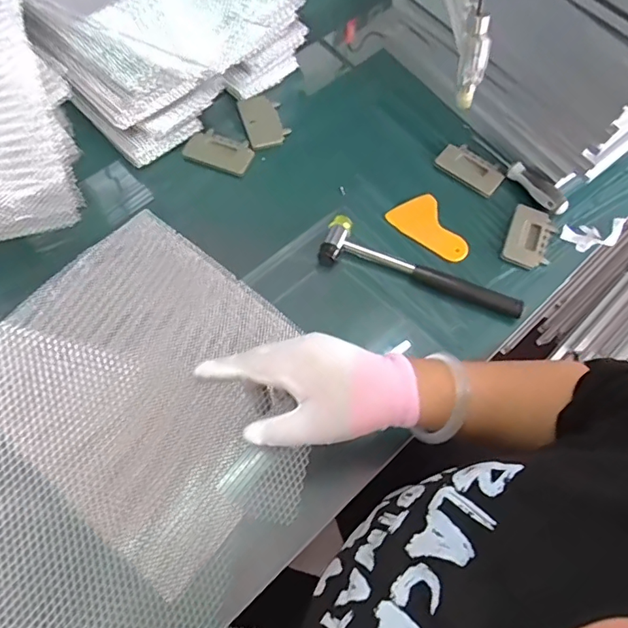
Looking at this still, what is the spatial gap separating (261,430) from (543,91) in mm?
506

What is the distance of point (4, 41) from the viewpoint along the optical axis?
0.453 m

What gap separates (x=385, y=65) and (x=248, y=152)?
0.915ft

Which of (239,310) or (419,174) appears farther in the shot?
(419,174)

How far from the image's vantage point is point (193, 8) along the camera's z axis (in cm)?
61.5

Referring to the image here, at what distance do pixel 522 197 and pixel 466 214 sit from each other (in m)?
0.155

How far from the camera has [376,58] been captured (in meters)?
0.778

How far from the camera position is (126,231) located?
604 mm

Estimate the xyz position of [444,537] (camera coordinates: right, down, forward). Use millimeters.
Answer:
(78, 134, 300)

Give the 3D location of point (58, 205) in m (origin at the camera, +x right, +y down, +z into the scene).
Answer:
(-0.230, -0.097, 0.453)

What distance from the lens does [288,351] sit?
15.25 inches

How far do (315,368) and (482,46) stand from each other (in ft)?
0.757

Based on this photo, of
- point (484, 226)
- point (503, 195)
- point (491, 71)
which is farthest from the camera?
point (484, 226)

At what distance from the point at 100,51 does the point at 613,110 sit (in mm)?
565

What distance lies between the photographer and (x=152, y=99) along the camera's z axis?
589 mm

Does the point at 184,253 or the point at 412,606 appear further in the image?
the point at 184,253

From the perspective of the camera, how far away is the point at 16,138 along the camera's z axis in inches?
17.69

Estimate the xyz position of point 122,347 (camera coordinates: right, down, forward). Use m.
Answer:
(-0.202, 0.035, 0.528)

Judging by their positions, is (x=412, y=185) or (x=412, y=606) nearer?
(x=412, y=606)

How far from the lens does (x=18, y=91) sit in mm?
449

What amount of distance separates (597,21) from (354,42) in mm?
1369

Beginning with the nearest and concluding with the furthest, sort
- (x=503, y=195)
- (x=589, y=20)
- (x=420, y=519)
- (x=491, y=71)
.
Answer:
(x=420, y=519), (x=589, y=20), (x=491, y=71), (x=503, y=195)

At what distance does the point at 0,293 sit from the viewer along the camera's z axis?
2.205 ft
